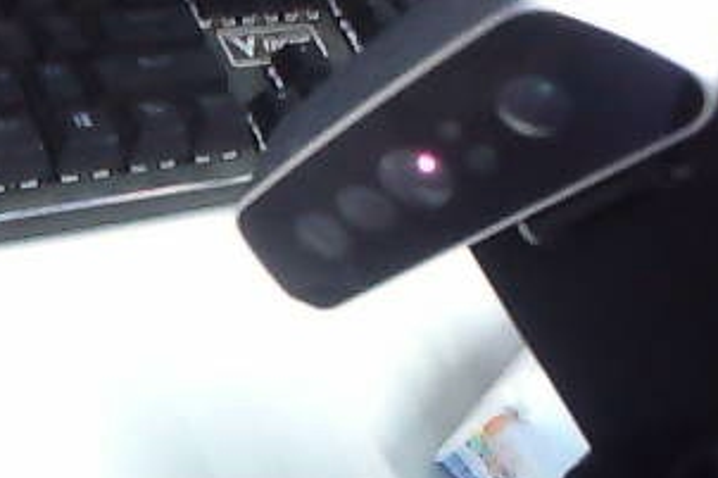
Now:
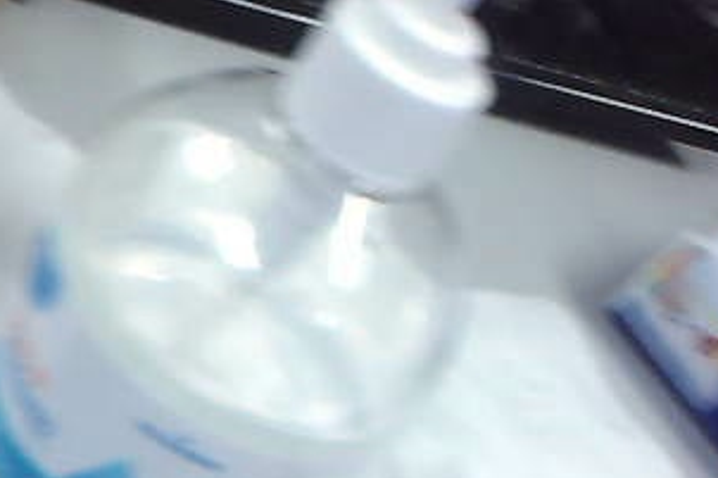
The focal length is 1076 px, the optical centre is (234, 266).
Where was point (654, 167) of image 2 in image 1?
hidden
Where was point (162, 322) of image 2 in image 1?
out of view
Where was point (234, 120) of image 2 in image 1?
out of view
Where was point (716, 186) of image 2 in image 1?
hidden
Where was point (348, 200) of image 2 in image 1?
out of view
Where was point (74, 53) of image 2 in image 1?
out of view
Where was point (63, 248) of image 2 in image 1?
out of view
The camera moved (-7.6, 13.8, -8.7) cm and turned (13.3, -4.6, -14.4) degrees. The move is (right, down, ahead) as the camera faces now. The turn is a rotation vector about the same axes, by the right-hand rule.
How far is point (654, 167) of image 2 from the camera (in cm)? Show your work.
Match in image 1: hidden, so can't triangulate
Estimated depth ≈ 50.7 cm
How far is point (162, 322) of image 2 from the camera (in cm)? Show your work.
Match in image 1: out of view, so can't triangulate
Estimated depth ≈ 18.5 cm
